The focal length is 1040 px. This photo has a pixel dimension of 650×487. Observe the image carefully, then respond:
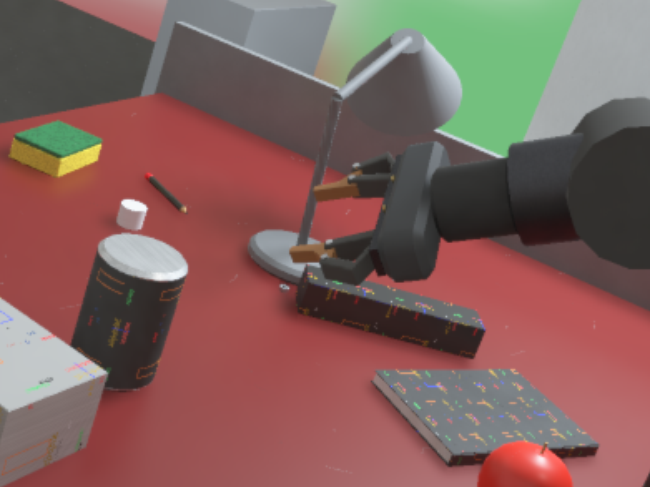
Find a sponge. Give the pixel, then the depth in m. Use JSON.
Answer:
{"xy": [55, 148], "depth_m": 1.196}

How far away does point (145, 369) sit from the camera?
0.839m

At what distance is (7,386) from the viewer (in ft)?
2.229

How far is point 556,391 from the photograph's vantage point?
1.119 meters

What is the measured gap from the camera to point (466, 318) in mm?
1119

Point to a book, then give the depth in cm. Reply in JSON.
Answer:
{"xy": [479, 413], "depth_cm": 98.6}

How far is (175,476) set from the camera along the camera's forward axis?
0.764 meters

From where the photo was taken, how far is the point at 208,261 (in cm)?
112.7

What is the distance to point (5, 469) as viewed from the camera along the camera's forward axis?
0.684m

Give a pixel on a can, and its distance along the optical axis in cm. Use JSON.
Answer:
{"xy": [128, 308], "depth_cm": 80.4}
